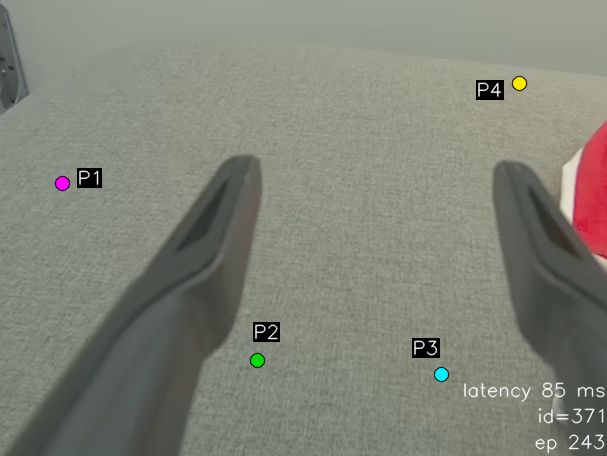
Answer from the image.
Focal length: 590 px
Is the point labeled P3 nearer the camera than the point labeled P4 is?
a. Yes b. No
a
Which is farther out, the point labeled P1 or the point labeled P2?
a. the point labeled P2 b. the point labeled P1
b
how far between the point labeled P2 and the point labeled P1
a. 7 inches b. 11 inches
a
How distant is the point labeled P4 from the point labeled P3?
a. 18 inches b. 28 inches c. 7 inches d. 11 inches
d
